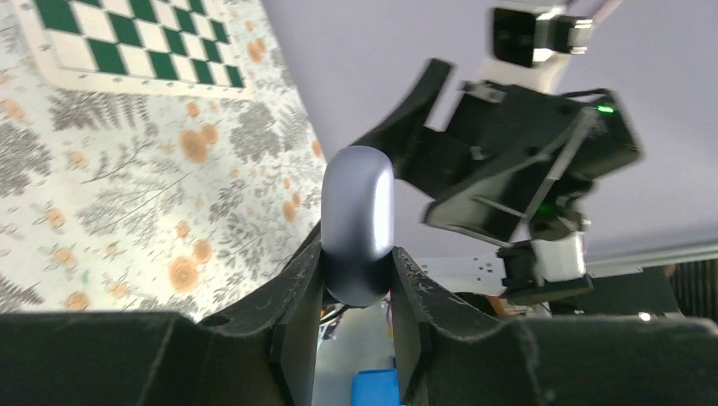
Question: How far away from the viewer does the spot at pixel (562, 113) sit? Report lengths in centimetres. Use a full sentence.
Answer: The camera sees the spot at pixel (562, 113) at a depth of 22.6 cm.

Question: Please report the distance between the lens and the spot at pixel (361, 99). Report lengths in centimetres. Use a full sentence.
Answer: Looking through the camera, the spot at pixel (361, 99) is about 81.3 cm away.

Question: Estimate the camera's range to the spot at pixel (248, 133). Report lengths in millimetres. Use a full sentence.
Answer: Measured from the camera, the spot at pixel (248, 133) is 605 mm away.

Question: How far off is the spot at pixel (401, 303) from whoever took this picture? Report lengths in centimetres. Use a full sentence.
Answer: The estimated depth of the spot at pixel (401, 303) from the camera is 8.6 cm.

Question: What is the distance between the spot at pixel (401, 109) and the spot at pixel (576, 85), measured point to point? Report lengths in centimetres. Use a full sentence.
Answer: In the real scene, the spot at pixel (401, 109) and the spot at pixel (576, 85) are separated by 59.9 cm, point to point.

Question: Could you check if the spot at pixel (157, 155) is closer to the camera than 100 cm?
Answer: Yes

